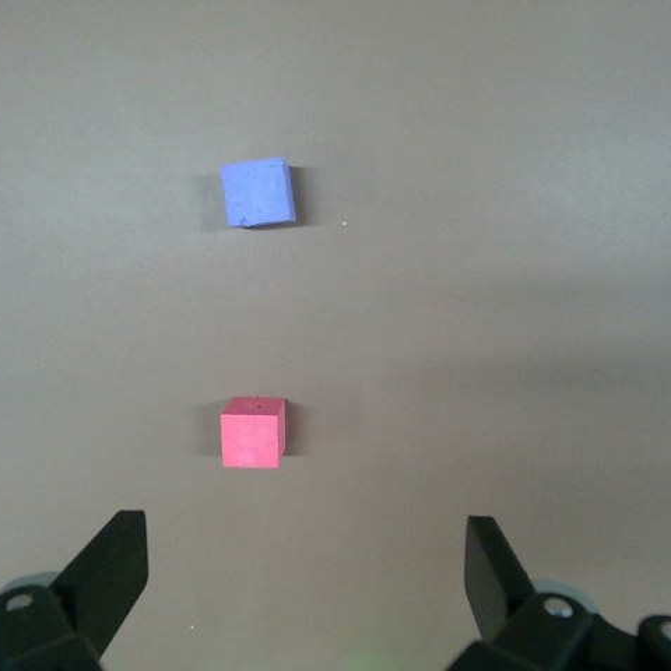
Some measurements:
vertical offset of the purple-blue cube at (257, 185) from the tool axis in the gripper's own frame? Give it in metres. up: 0.180 metres
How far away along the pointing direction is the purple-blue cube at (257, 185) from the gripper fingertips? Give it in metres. 0.373 metres
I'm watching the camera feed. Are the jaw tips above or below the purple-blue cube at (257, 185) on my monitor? below
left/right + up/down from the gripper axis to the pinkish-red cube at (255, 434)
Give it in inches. left: 3.2 inches, then down: 2.8 inches
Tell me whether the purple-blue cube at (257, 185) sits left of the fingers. yes
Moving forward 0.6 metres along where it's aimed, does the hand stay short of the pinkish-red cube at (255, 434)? no
